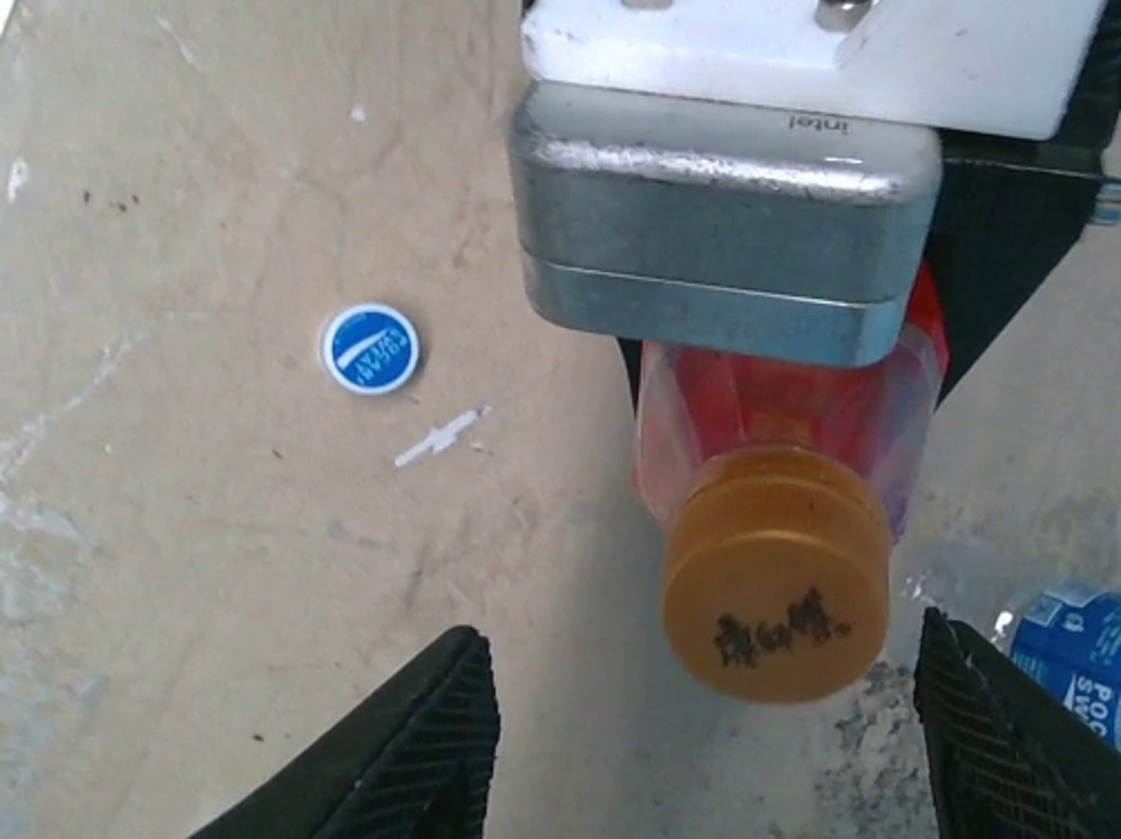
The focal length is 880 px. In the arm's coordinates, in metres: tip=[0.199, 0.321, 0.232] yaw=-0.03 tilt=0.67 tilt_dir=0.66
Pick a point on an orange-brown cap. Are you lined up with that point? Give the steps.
Orange-brown cap: at (778, 543)
Where the gripper would land if it went straight down: (660, 636)
Offset right in the picture ≈ 0.011 m
Offset up in the picture ≈ 0.012 m
Picture right, in the arm's axes = (cos(yaw), sin(yaw)) = (cos(-0.03), sin(-0.03)) = (1.000, -0.030)
Picture up, in the arm's axes = (-sin(yaw), cos(yaw)) = (0.030, 1.000)
Move = offset right × picture right + offset up × picture up = 0.011 × (1.000, -0.030) + 0.012 × (0.030, 1.000) = (0.011, 0.012) m
Target = tip + move = (0.199, 0.321) + (0.011, 0.012) = (0.210, 0.333) m
Distance to move = √(0.011² + 0.012²) = 0.016 m
Lined up (within 0.02 m)? 0.016 < 0.02, so yes
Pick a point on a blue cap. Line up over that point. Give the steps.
Blue cap: at (371, 342)
Where the gripper would land if it went straight down: (660, 636)
Offset right in the picture ≈ 0.005 m (measured in the arm's xy plane; from this camera angle, the point appears left of the landing spot)
Offset up in the picture ≈ 0.028 m
Picture right, in the arm's axes = (cos(yaw), sin(yaw)) = (cos(-0.03), sin(-0.03)) = (1.000, -0.030)
Picture up, in the arm's axes = (-sin(yaw), cos(yaw)) = (0.030, 1.000)
Move = offset right × picture right + offset up × picture up = 0.005 × (1.000, -0.030) + 0.028 × (0.030, 1.000) = (0.006, 0.028) m
Target = tip + move = (0.199, 0.321) + (0.006, 0.028) = (0.205, 0.349) m
Distance to move = √(0.006² + 0.028²) = 0.029 m
Lined up before moving (within 0.02 m)? 0.029 ≥ 0.02, so no
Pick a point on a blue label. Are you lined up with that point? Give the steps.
Blue label: at (1081, 632)
Where the gripper would land if it went straight down: (660, 636)
Offset right in the picture ≈ 0.241 m
Offset up in the picture ≈ -0.086 m
Picture right, in the arm's axes = (cos(yaw), sin(yaw)) = (cos(-0.03), sin(-0.03)) = (1.000, -0.030)
Picture up, in the arm's axes = (-sin(yaw), cos(yaw)) = (0.030, 1.000)
Move = offset right × picture right + offset up × picture up = 0.241 × (1.000, -0.030) + (-0.086) × (0.030, 1.000) = (0.238, -0.093) m
Target = tip + move = (0.199, 0.321) + (0.238, -0.093) = (0.437, 0.228) m
Distance to move = √(0.238² + (-0.093)²) = 0.256 m
Lined up (within 0.02 m)? 0.256 ≥ 0.02, so no
